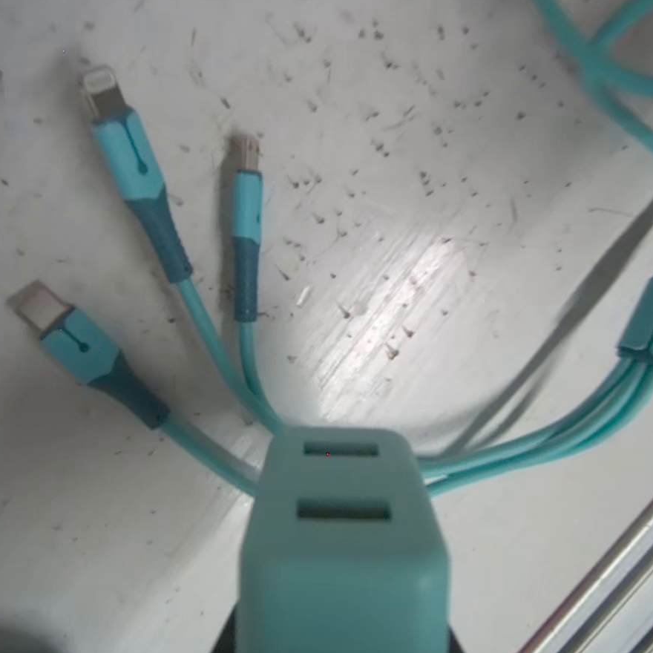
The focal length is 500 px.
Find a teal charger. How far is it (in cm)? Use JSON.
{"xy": [343, 599], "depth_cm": 5.8}
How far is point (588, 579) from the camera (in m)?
0.179
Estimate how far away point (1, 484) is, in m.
0.122
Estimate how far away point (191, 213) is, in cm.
11.6
